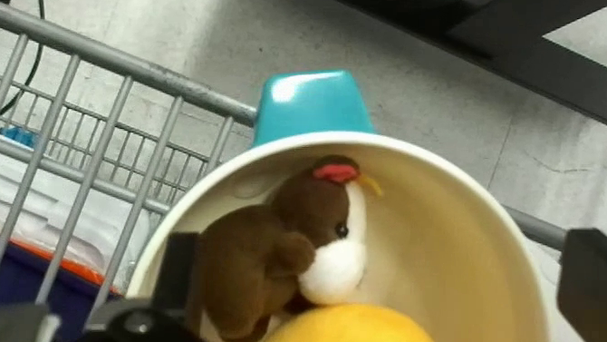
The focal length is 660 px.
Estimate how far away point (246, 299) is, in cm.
19.6
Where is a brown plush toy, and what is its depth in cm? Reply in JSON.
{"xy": [279, 248], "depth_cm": 19.7}
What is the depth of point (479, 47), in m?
0.900
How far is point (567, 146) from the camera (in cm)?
100.7
